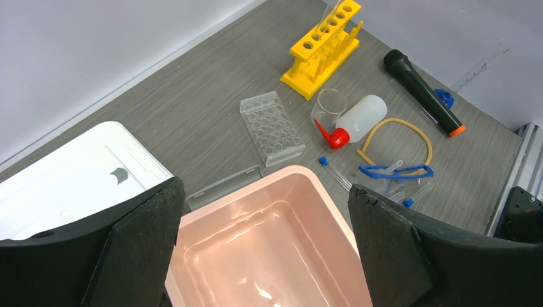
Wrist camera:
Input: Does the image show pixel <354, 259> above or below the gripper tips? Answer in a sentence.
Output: In the image, pixel <354, 259> is below the gripper tips.
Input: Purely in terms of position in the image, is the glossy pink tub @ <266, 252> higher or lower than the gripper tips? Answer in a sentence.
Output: In the image, the glossy pink tub @ <266, 252> appears lower than the gripper tips.
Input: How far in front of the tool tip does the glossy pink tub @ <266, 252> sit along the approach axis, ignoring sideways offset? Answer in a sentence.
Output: The glossy pink tub @ <266, 252> lies ahead of the gripper tips, along the gripper axis, by 83 mm.
